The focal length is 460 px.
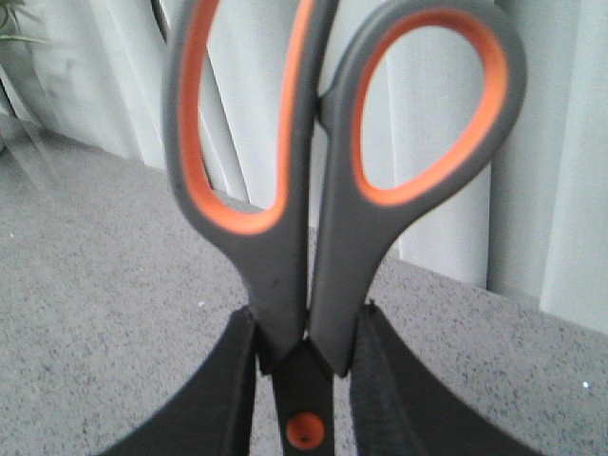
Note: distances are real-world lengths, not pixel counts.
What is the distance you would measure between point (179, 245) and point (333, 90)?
1.379ft

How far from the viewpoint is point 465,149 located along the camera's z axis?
92 millimetres

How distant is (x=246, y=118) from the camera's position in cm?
45.7

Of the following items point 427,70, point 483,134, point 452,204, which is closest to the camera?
point 483,134

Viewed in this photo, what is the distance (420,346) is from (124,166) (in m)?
0.506

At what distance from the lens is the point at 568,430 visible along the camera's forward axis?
0.877 feet

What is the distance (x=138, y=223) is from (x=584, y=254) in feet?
1.426

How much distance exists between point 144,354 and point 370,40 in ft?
1.119

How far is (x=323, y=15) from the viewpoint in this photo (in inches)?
3.34

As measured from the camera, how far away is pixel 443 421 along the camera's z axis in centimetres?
6.7

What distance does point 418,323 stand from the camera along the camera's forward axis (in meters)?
0.349

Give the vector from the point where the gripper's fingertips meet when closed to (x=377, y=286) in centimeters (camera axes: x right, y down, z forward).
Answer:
(5.8, 2.5, 27.1)

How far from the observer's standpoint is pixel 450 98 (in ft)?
1.016

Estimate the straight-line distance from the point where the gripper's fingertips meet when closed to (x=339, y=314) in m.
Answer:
0.019

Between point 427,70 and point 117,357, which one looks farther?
point 117,357

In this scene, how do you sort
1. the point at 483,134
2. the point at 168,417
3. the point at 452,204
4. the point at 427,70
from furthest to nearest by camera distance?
the point at 452,204 > the point at 427,70 > the point at 483,134 > the point at 168,417

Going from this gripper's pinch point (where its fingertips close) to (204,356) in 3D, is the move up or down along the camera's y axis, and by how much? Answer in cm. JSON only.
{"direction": "down", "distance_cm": 7.3}

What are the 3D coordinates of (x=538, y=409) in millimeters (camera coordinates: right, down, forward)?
(137, 114, 280)

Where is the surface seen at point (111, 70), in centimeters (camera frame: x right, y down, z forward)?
(-24.8, -18.7, 59.4)

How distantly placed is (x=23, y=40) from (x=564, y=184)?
2.375 ft

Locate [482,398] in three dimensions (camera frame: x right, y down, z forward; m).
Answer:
(0.108, 0.112, 0.291)

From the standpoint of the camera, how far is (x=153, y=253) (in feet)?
1.561

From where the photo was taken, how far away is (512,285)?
369 mm

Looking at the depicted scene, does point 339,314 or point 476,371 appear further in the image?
point 476,371

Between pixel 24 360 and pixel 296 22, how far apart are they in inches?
15.63

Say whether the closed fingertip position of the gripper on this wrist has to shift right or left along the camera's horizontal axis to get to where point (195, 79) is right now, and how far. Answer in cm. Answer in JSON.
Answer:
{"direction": "left", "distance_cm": 2.3}

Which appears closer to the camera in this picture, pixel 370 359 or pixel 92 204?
pixel 370 359
